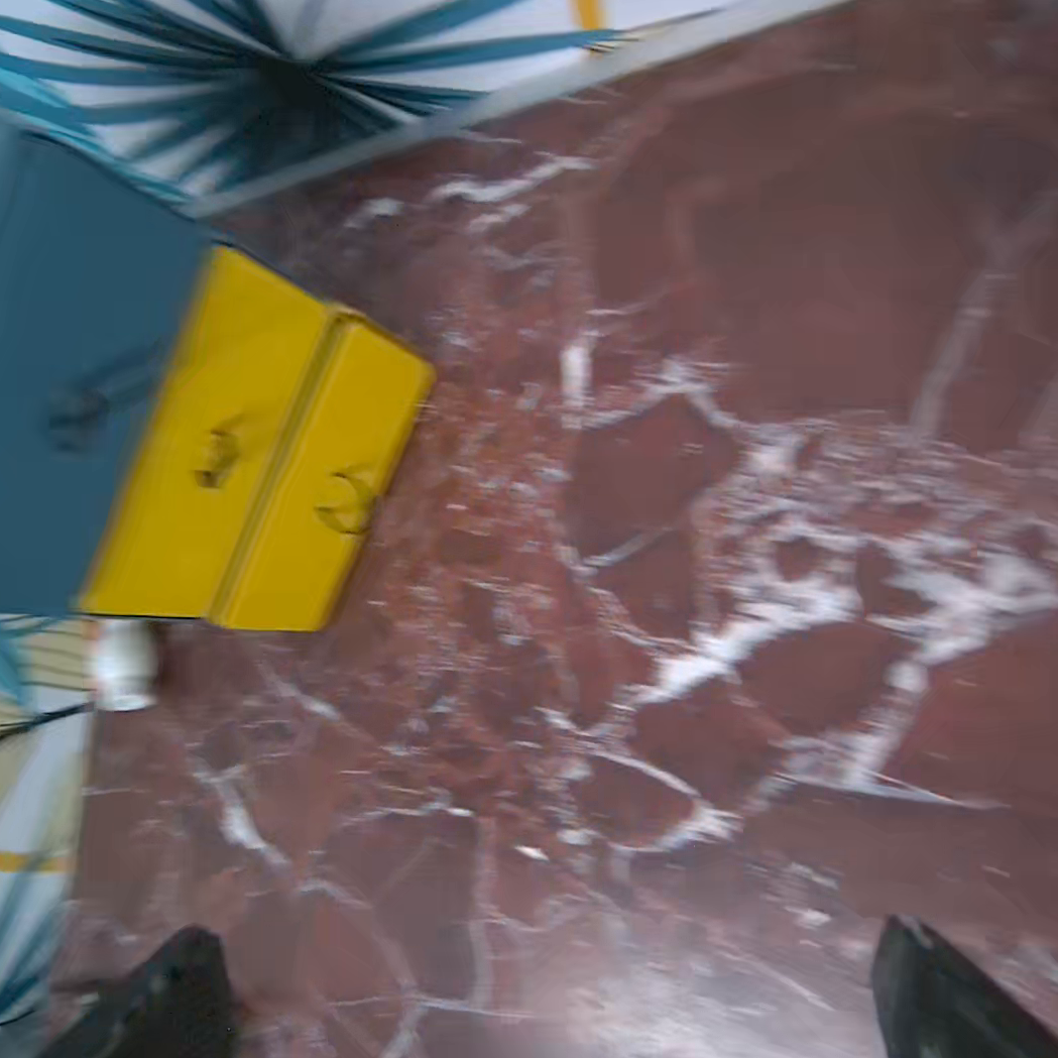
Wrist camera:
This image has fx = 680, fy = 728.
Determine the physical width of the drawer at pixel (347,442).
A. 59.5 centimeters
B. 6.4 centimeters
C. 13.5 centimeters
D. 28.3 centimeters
B. 6.4 centimeters

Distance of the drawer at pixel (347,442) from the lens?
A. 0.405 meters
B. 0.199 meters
A. 0.405 meters

